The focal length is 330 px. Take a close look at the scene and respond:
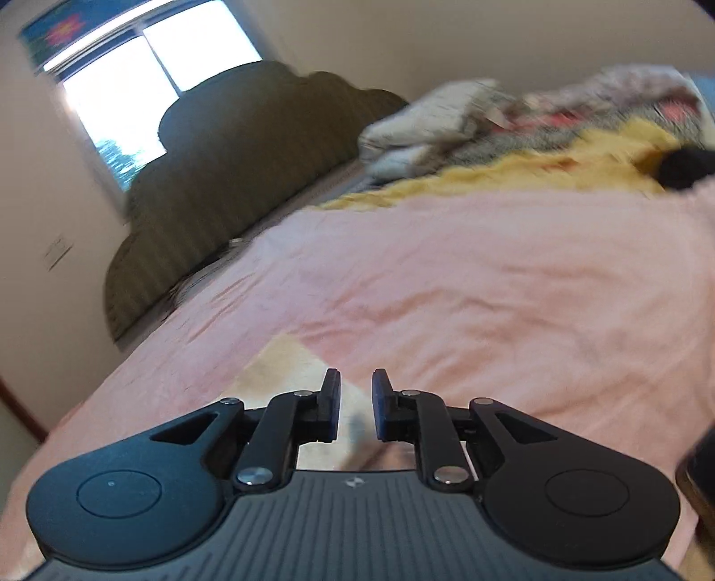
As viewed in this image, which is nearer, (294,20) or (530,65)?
(530,65)

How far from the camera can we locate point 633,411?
11.2 cm

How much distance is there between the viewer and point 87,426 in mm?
534

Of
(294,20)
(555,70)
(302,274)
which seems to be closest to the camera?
(302,274)

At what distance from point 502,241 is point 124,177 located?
5.773ft

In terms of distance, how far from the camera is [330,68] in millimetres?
1687

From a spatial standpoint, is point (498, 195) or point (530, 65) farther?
point (530, 65)

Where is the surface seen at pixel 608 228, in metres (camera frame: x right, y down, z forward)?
(0.210, -0.061, 0.214)

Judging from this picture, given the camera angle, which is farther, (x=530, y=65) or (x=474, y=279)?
(x=530, y=65)

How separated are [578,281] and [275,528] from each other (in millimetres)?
231

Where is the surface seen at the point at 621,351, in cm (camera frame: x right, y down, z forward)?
(14.5, 2.7, 13.8)

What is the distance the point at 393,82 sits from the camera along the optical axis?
190.8 centimetres

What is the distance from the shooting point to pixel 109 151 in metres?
1.241

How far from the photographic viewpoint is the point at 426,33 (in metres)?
1.549

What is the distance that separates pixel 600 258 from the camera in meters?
0.196

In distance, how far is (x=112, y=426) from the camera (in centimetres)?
45.2

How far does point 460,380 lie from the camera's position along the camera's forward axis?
0.194m

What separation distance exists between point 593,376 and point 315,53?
2.176 meters

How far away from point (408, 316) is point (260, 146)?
160.0cm

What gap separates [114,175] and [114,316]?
2.332 ft

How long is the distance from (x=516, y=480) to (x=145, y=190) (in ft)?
5.608

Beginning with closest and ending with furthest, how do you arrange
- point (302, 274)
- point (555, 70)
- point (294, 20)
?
point (302, 274) → point (555, 70) → point (294, 20)

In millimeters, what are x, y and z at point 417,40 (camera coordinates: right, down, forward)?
(398, -1686, 1644)
